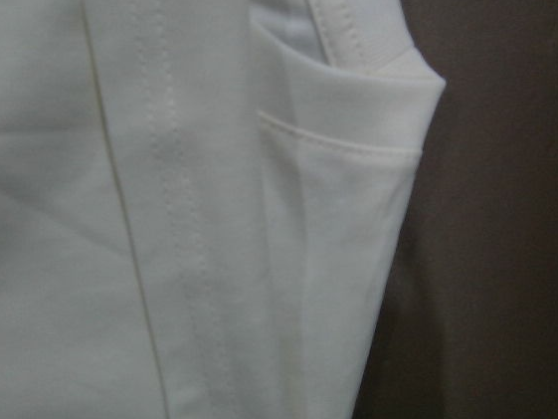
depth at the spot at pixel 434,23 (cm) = 14.0
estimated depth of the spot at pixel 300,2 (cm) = 13.1
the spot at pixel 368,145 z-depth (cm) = 13.7
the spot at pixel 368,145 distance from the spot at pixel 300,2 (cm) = 4.6
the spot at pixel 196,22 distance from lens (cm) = 12.4
